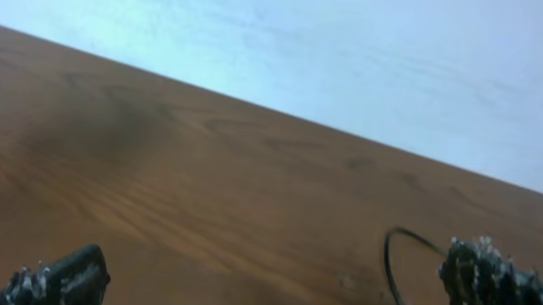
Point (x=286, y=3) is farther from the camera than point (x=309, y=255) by 14.2 centimetres.
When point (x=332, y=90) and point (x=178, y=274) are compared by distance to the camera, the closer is point (x=178, y=274).
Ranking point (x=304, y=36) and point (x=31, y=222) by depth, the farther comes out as point (x=304, y=36).
